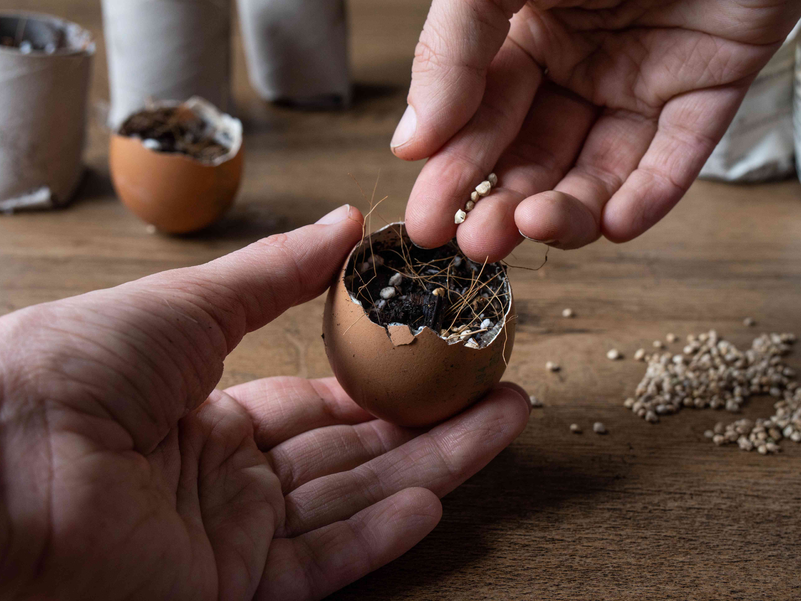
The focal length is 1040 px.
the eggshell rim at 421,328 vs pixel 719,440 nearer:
The eggshell rim at 421,328
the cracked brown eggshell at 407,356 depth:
237 mm
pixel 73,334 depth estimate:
214 mm
